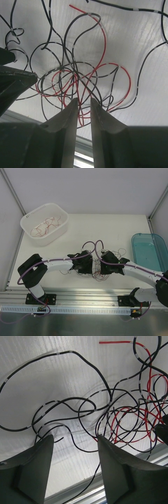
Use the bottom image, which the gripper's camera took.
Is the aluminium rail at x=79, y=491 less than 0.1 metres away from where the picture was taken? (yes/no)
No.

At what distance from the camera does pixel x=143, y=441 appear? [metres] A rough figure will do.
About 0.23 metres.

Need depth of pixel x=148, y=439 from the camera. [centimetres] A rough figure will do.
About 23 centimetres.

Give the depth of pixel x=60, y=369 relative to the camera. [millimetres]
About 117 millimetres.

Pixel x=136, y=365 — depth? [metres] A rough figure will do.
About 0.15 metres.

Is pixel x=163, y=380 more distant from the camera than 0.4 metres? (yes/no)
No.

